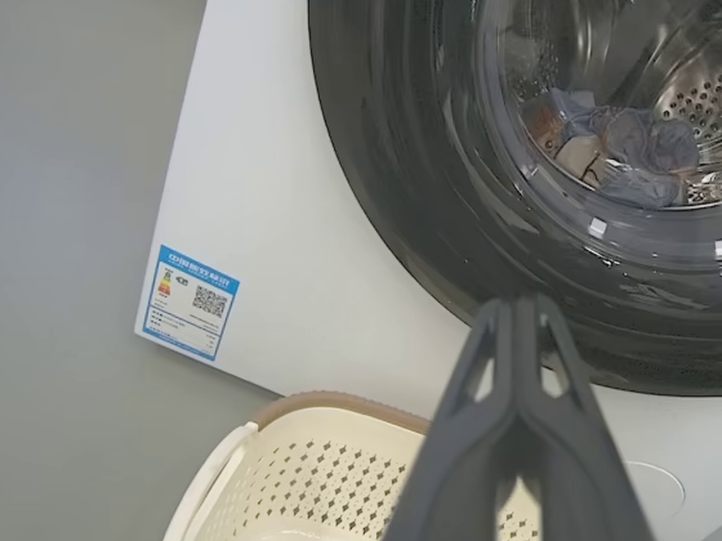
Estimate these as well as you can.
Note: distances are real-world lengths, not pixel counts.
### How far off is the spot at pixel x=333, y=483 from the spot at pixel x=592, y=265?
266 millimeters

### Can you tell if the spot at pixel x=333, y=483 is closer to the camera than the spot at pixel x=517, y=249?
no

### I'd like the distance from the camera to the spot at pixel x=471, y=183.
400 millimeters

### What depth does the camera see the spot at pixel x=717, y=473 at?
517 millimeters

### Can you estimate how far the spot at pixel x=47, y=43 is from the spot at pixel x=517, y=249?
757 millimeters

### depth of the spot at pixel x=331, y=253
496 millimeters

